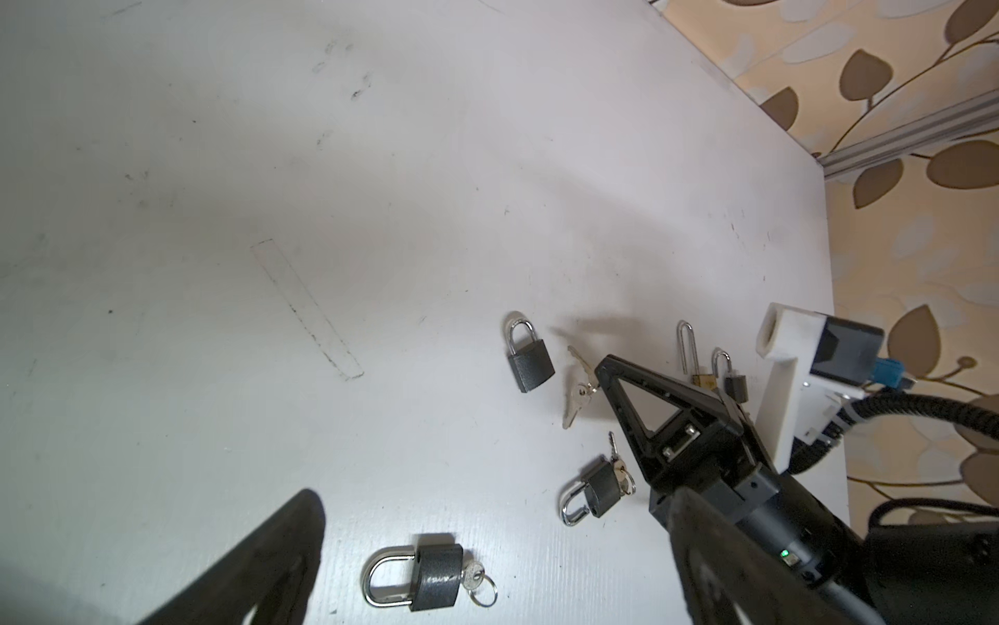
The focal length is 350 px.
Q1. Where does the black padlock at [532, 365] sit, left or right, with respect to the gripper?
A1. Right.

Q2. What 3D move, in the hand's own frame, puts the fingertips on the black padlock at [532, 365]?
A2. 0.028 m right, then 0.064 m down, then 0.157 m forward.

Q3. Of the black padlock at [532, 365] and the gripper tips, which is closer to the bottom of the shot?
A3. The gripper tips.

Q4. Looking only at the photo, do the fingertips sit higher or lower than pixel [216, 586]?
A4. Higher.

